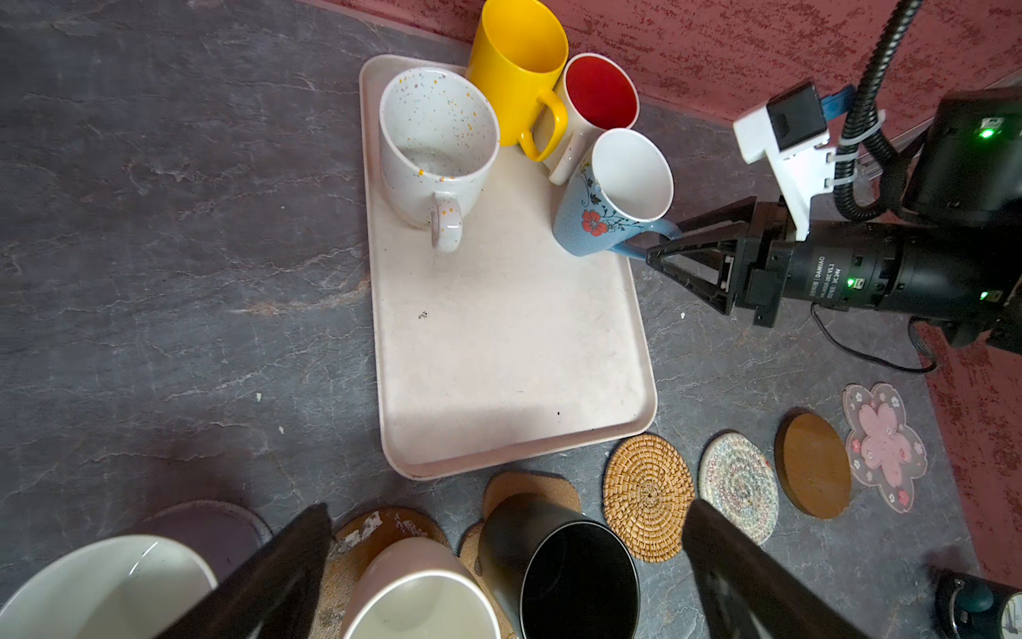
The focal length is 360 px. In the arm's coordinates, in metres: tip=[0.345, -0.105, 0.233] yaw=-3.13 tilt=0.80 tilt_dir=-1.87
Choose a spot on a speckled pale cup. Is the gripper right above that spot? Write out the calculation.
Speckled pale cup: pixel (438, 118)
Going straight down, the gripper lands at: (421, 462)
Offset right in the image ≈ -0.007 m (measured parallel to the ground, though from here the point appears right of the landing spot)
Offset up in the image ≈ 0.268 m
Image right, in the arm's axes = (cos(yaw), sin(yaw)) = (cos(-3.13), sin(-3.13)) = (-1.000, -0.012)
Image up, in the arm's axes = (-sin(yaw), cos(yaw)) = (0.012, -1.000)
Move = offset right · image right + offset up · image up = -0.007 · (-1.000, -0.012) + 0.268 · (0.012, -1.000) = (0.010, -0.268) m
Goal = tip + move = (0.345, -0.105) + (0.010, -0.268) = (0.355, -0.373) m
Length of the move = √(0.010² + (-0.268)²) = 0.268 m
Lined up (within 0.02 m)? 0.268 ≥ 0.02, so no
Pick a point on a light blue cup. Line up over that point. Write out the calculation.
Light blue cup: pixel (629, 176)
Going straight down, the gripper lands at: (421, 462)
Offset right in the image ≈ 0.171 m
Offset up in the image ≈ 0.237 m
Image right, in the arm's axes = (cos(yaw), sin(yaw)) = (cos(-3.13), sin(-3.13)) = (-1.000, -0.012)
Image up, in the arm's axes = (-sin(yaw), cos(yaw)) = (0.012, -1.000)
Move = offset right · image right + offset up · image up = 0.171 · (-1.000, -0.012) + 0.237 · (0.012, -1.000) = (-0.168, -0.239) m
Goal = tip + move = (0.345, -0.105) + (-0.168, -0.239) = (0.177, -0.344) m
Length of the move = √((-0.168)² + (-0.239)²) = 0.292 m
Lined up already (within 0.02 m)? 0.292 ≥ 0.02, so no
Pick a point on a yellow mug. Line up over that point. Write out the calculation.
Yellow mug: pixel (519, 47)
Going straight down, the gripper lands at: (421, 462)
Offset right in the image ≈ 0.064 m
Offset up in the image ≈ 0.350 m
Image right, in the arm's axes = (cos(yaw), sin(yaw)) = (cos(-3.13), sin(-3.13)) = (-1.000, -0.012)
Image up, in the arm's axes = (-sin(yaw), cos(yaw)) = (0.012, -1.000)
Move = offset right · image right + offset up · image up = 0.064 · (-1.000, -0.012) + 0.350 · (0.012, -1.000) = (-0.060, -0.351) m
Goal = tip + move = (0.345, -0.105) + (-0.060, -0.351) = (0.285, -0.456) m
Length of the move = √((-0.060)² + (-0.351)²) = 0.356 m
Lined up already (within 0.02 m)? 0.356 ≥ 0.02, so no
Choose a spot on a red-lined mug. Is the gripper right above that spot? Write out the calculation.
Red-lined mug: pixel (598, 94)
Going straight down, the gripper lands at: (421, 462)
Offset right in the image ≈ 0.157 m
Offset up in the image ≈ 0.341 m
Image right, in the arm's axes = (cos(yaw), sin(yaw)) = (cos(-3.13), sin(-3.13)) = (-1.000, -0.012)
Image up, in the arm's axes = (-sin(yaw), cos(yaw)) = (0.012, -1.000)
Move = offset right · image right + offset up · image up = 0.157 · (-1.000, -0.012) + 0.341 · (0.012, -1.000) = (-0.153, -0.343) m
Goal = tip + move = (0.345, -0.105) + (-0.153, -0.343) = (0.192, -0.448) m
Length of the move = √((-0.153)² + (-0.343)²) = 0.376 m
Lined up (within 0.02 m)? 0.376 ≥ 0.02, so no
